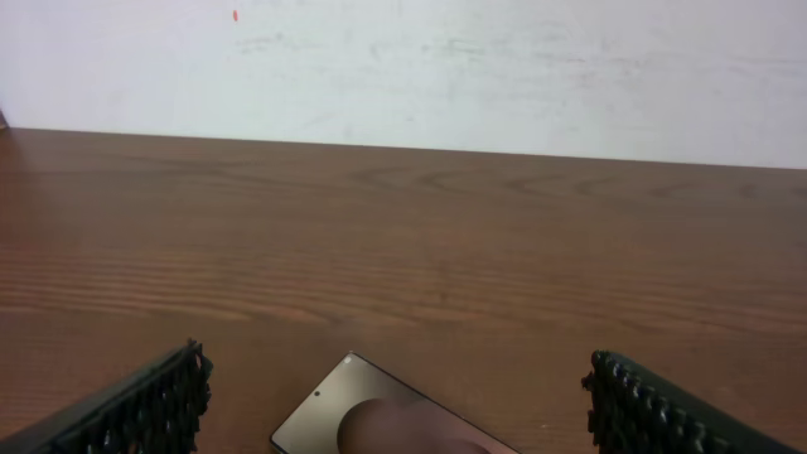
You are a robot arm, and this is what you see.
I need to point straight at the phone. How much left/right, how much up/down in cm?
Left: 2.7 cm / down: 14.0 cm.

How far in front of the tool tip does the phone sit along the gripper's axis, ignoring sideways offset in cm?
~10.2 cm.

